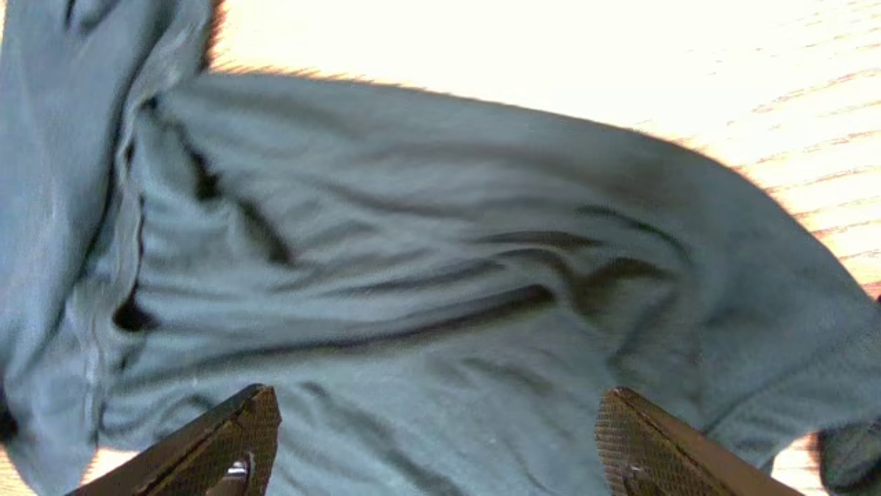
Check whether the fabric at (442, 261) sits less than 9 cm away from the jaw tips.
[a] No
[b] Yes
[a] No
